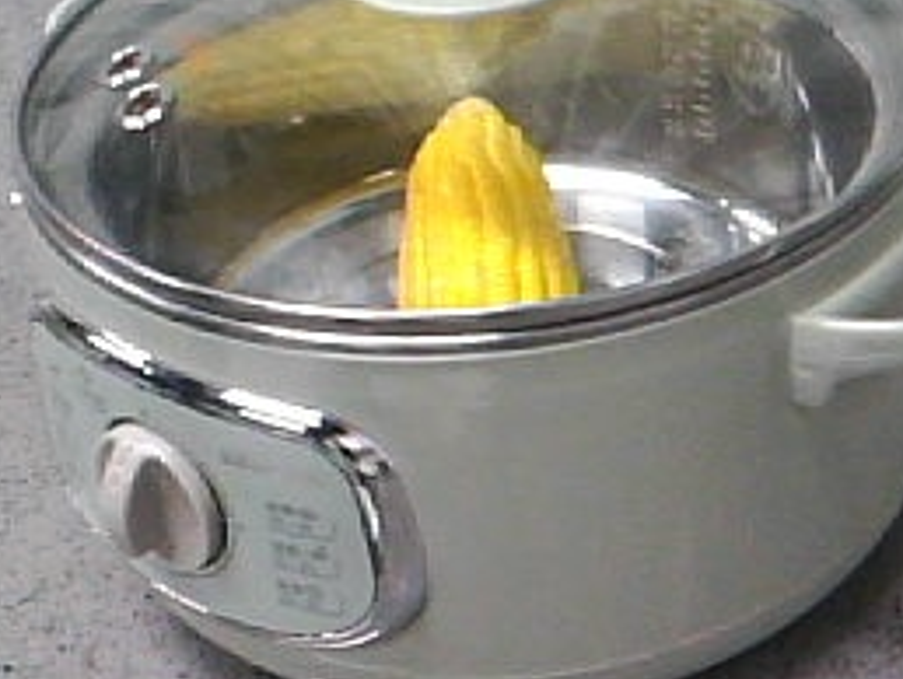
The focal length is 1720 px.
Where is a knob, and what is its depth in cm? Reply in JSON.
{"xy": [155, 498], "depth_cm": 40.4}
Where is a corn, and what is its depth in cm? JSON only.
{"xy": [481, 243], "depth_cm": 45.9}
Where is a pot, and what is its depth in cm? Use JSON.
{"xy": [505, 505], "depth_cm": 38.3}
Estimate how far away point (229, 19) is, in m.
0.507
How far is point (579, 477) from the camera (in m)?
0.381
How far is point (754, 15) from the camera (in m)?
0.490
